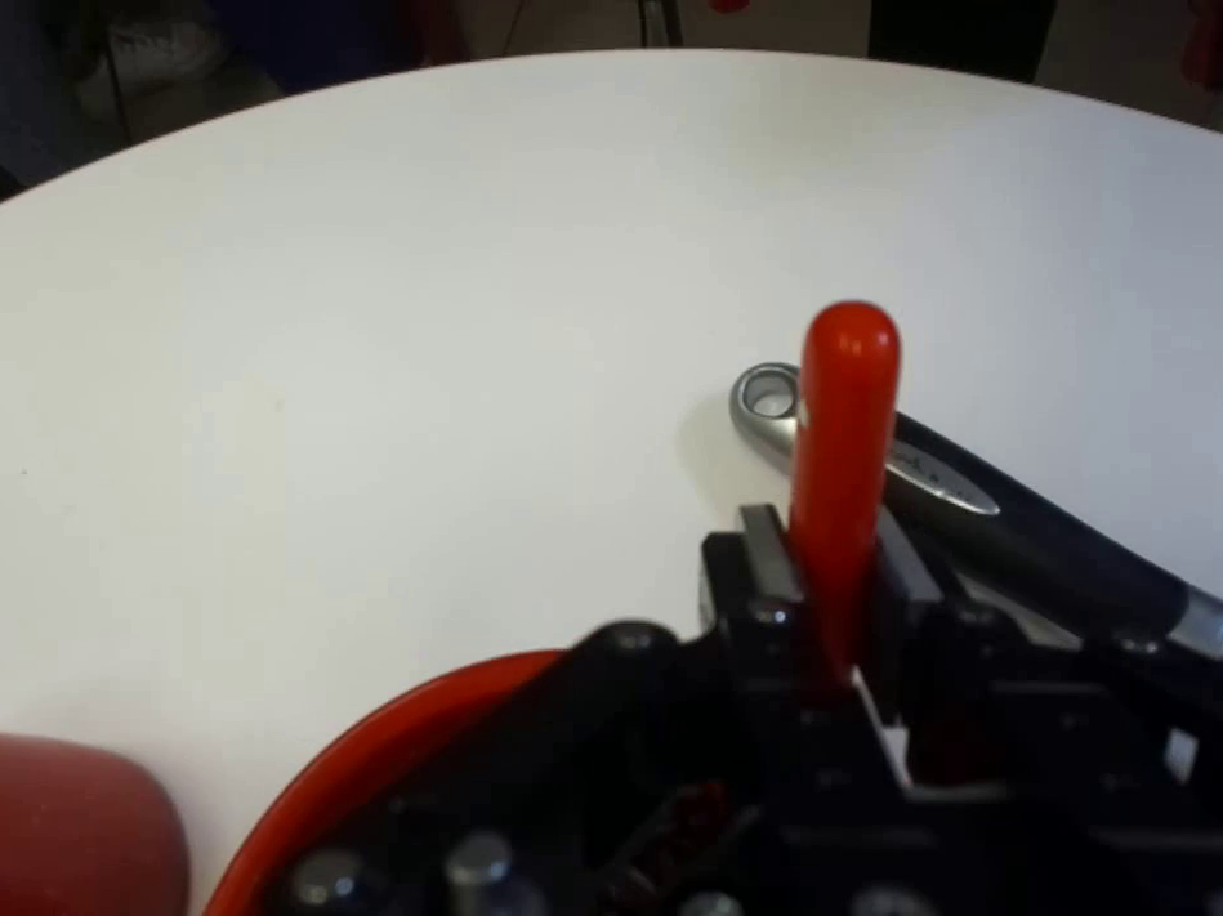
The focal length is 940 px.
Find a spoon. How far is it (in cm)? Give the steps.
Pixel: (847, 411)
Edges: (793, 485), (882, 493)
Span in pixels = sqrt((882 - 793)^2 + (493 - 485)^2) = 89 px
Physical span: about 1.3 cm
Depth = focal length * physical span / span in pixels = 940 * 1.3 / 89 = 13.7 cm
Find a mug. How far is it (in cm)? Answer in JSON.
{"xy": [75, 813], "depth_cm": 22.2}
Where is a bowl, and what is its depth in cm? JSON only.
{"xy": [416, 729], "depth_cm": 18.2}
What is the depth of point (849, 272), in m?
0.285
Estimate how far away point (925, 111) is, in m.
0.300
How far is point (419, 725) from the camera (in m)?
0.182
